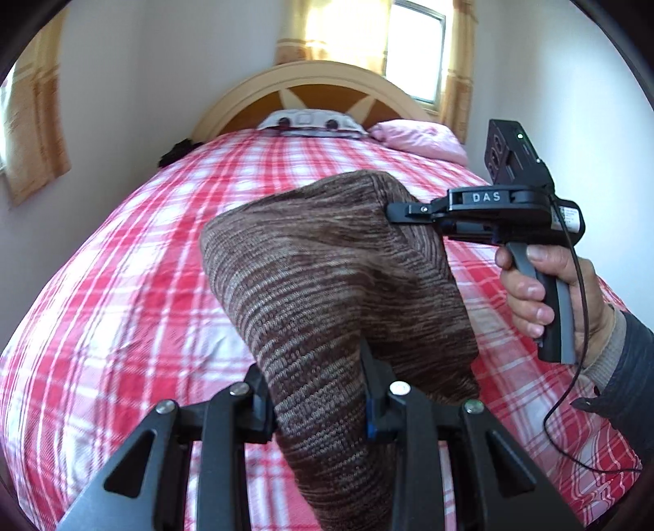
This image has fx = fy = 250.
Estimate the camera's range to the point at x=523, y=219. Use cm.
The point at x=523, y=219 appears at a camera distance of 14.0 cm.

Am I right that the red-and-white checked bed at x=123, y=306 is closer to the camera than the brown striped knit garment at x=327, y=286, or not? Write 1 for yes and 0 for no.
0

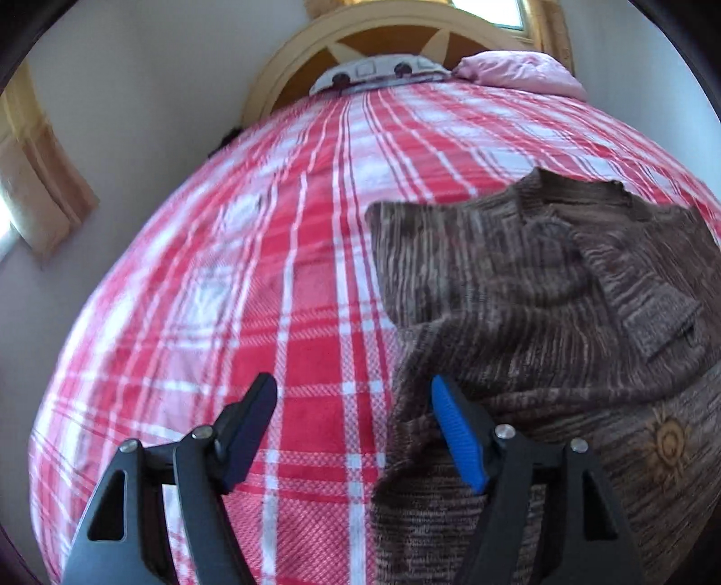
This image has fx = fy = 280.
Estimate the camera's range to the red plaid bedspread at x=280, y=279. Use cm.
The red plaid bedspread at x=280, y=279 appears at a camera distance of 20.9 cm.

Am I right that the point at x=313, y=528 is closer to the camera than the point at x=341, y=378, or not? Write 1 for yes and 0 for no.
1

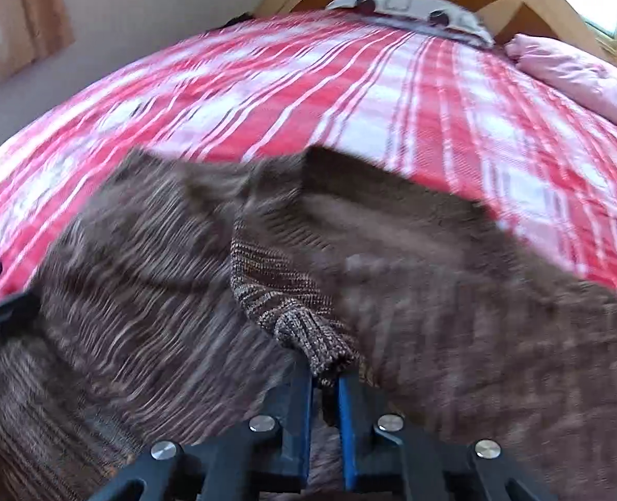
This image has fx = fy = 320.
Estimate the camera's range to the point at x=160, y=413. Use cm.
The point at x=160, y=413 appears at a camera distance of 12.0 cm.

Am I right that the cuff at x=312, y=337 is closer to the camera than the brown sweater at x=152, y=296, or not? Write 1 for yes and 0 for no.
1

